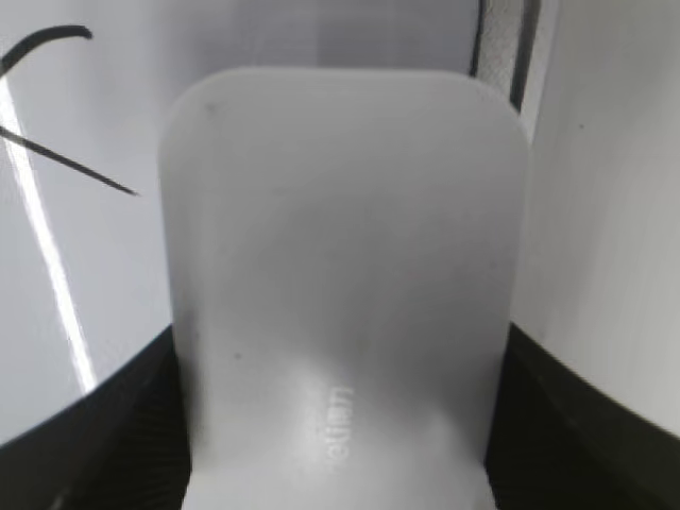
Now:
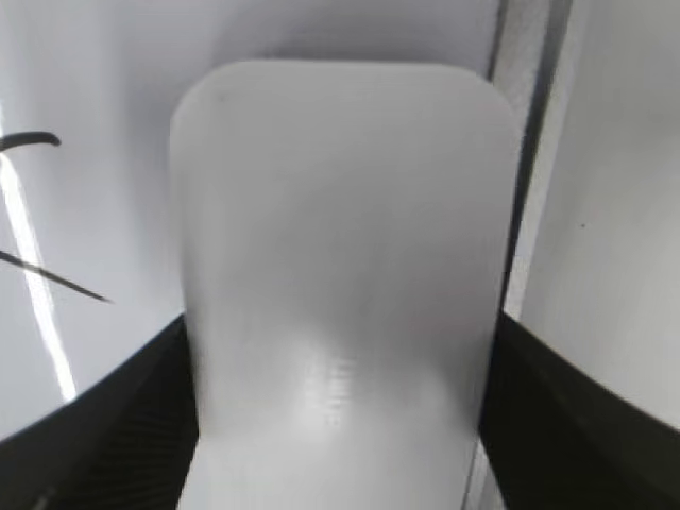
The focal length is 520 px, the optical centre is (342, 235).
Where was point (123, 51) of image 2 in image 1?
out of view
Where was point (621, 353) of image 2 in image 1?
[616, 258]
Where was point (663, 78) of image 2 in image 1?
out of view
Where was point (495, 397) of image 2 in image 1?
on the gripper
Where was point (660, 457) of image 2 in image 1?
on the gripper
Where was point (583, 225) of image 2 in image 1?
[580, 127]
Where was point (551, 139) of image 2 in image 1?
[549, 39]
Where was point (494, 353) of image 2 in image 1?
on the gripper
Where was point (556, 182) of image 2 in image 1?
[553, 83]
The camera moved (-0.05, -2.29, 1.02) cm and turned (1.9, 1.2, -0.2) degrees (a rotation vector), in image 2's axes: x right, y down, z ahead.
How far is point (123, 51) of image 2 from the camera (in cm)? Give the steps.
Same point in image 1: out of view, so can't triangulate
Depth ≈ 11.8 cm
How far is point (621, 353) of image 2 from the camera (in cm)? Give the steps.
Same point in image 1: (616, 258)
Lens distortion: small
Corrected for the turn = (616, 258) rotated by (-1.9, -1.2, 0.2) degrees = (603, 276)
Shift in y = 276 − 353 = -77 px
Pixels from centre = 276 − 235 = 41 px
Depth = (focal length × move down − pixels from centre × move ahead) ÷ shift = (520 × (-2.29) − 41 × 1.02) ÷ (-77) = (-1190.8 − 41.82) ÷ (-77) = -1232.62 ÷ (-77) = 16.0 cm
